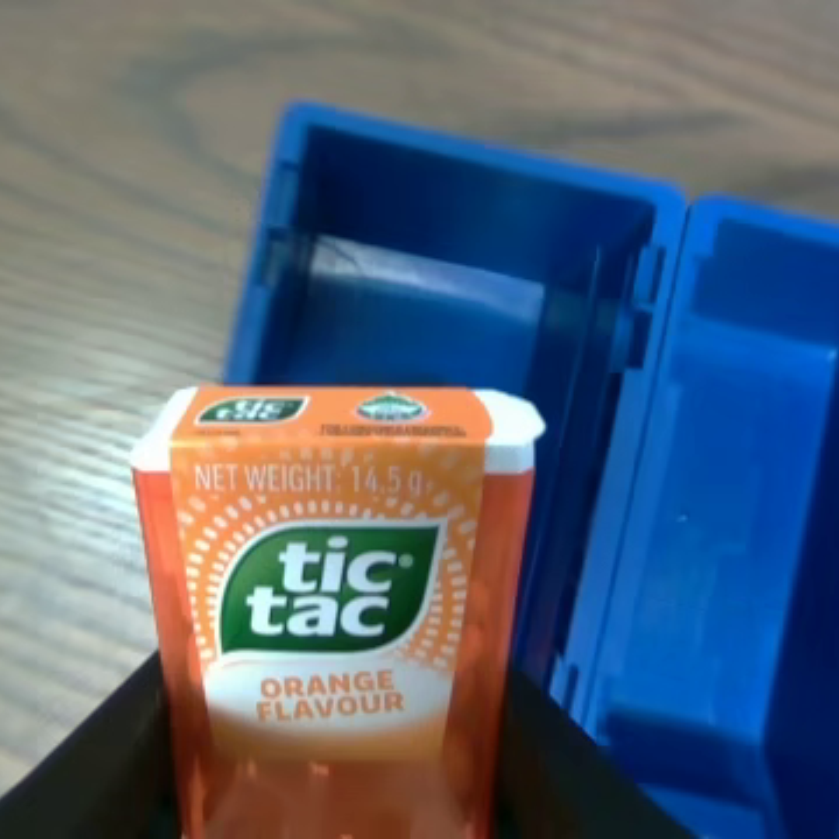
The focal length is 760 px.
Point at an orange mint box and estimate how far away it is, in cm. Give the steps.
Pixel: (332, 497)
Endpoints: (154, 612), (511, 612)
Apparent size = 511 - 154 = 357 px
Actual size ≈ 3.5 cm
Depth = focal length · actual size / apparent size = 760 · 3.5 / 357 = 7.5 cm
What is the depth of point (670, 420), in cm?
17.6
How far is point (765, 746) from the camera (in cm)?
24.5
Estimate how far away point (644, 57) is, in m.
0.265
